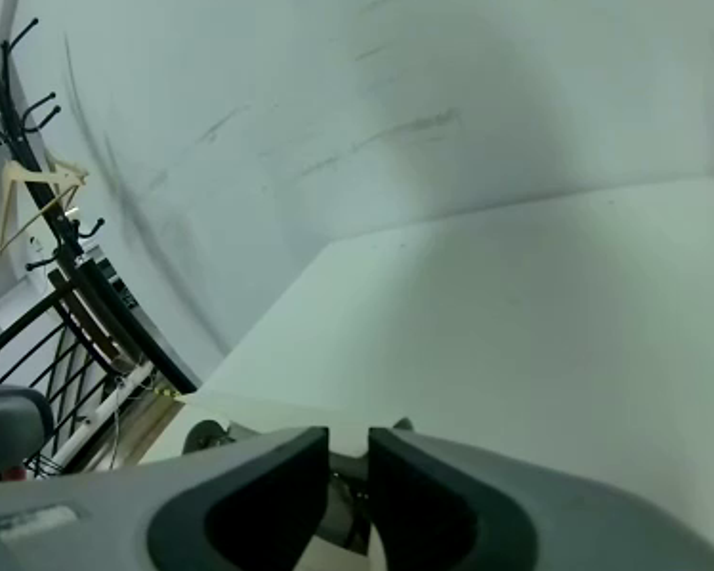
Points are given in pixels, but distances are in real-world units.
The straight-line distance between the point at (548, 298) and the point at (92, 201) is 1414 mm.
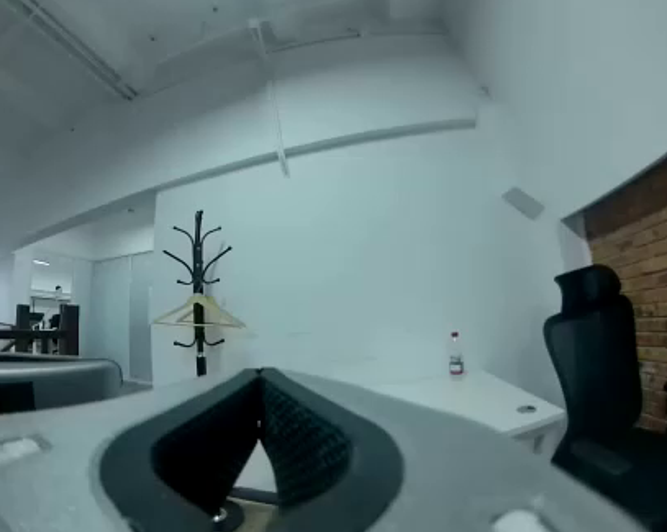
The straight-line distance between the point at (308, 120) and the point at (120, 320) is 4630 mm.
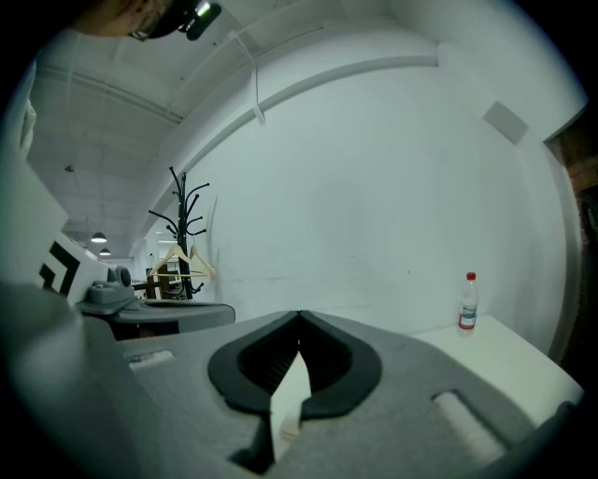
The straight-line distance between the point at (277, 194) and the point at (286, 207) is 92 mm.
